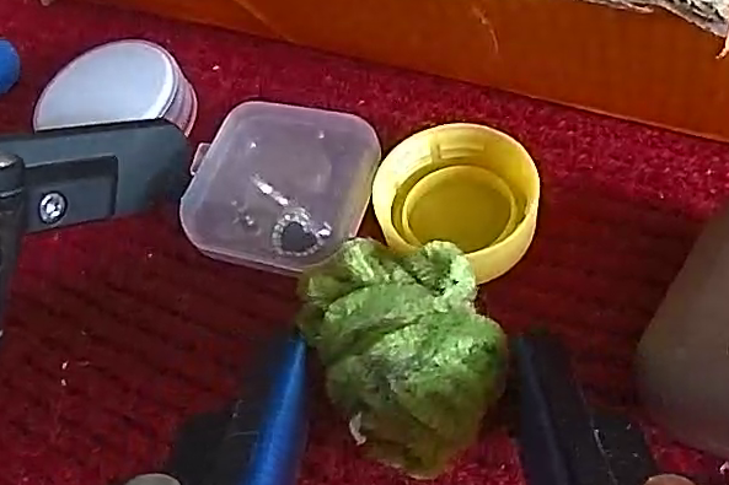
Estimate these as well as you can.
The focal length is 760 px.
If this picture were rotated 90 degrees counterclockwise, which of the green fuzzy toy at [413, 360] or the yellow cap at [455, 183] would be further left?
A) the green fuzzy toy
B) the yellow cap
B)
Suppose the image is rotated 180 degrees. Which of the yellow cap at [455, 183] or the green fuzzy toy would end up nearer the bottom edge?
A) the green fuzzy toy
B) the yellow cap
B)
